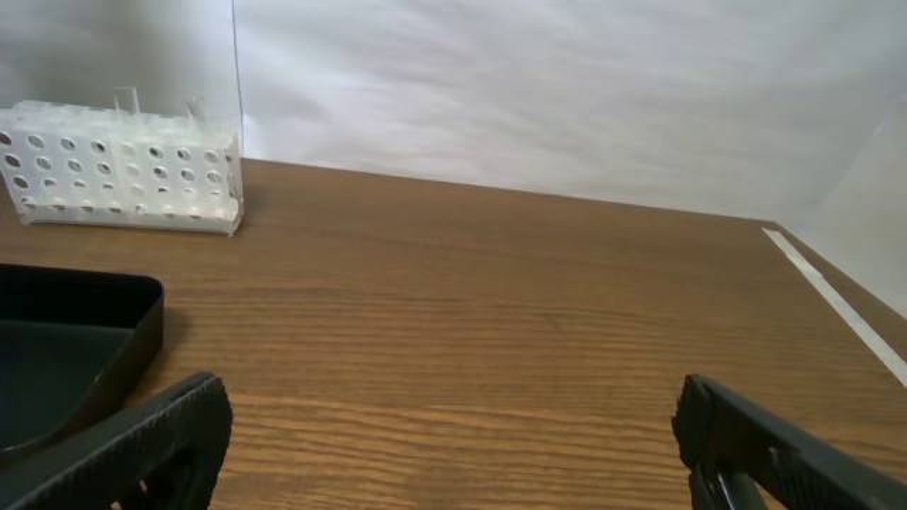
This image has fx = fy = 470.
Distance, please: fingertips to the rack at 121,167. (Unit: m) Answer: 0.438 m.
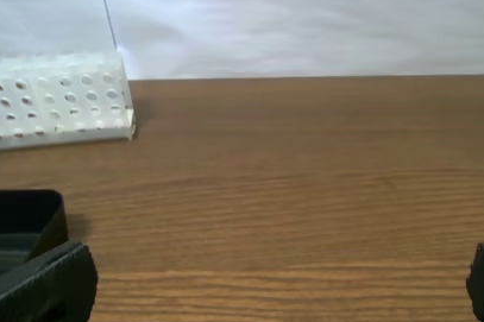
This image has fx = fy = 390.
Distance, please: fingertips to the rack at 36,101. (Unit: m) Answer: 0.434 m.
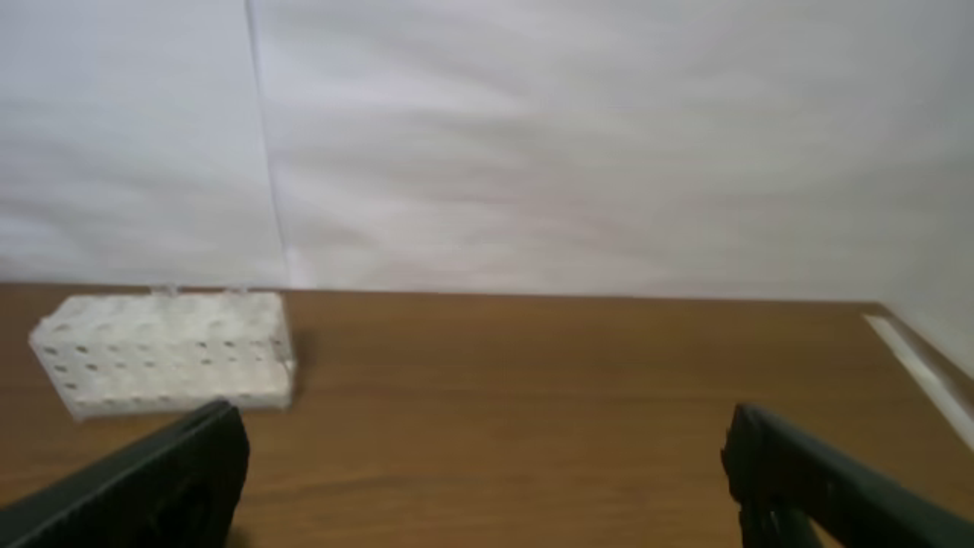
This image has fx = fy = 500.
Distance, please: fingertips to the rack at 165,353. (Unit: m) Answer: 0.415 m.
